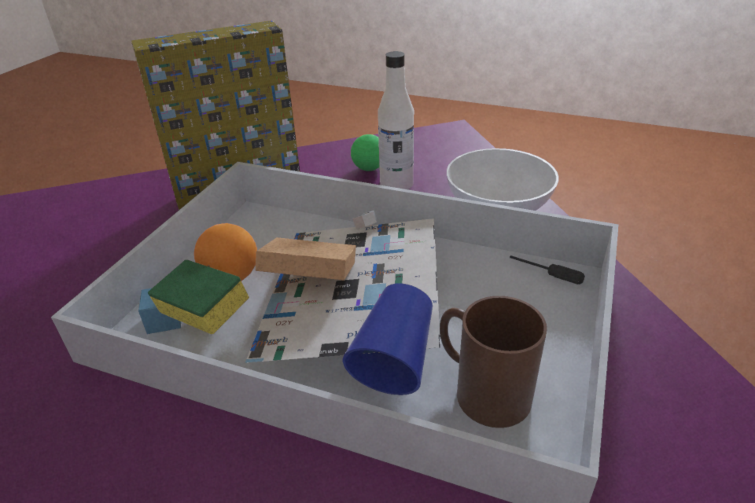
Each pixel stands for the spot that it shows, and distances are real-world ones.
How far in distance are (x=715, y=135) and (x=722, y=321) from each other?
1.407 metres

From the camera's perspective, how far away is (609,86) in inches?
113.49

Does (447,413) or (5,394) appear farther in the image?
(5,394)

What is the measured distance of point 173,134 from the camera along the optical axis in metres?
0.894

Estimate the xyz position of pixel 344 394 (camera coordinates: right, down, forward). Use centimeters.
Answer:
(-3.7, 16.2, 64.9)

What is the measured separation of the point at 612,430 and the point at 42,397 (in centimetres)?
63.8

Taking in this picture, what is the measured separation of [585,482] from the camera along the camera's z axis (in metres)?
0.488

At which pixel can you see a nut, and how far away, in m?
(365, 219), 0.834 m

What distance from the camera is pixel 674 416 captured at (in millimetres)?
614

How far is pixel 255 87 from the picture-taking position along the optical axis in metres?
0.907

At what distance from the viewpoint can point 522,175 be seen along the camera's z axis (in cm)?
98.9

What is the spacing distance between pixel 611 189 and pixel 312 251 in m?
2.025

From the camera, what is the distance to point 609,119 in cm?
297.2

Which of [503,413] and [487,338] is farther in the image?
[487,338]

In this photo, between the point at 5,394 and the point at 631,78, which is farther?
the point at 631,78

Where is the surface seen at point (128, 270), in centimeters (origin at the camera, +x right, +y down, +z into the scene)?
(-32.8, 2.5, 75.5)

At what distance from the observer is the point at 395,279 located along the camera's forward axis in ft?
2.351

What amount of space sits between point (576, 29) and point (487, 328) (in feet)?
8.534
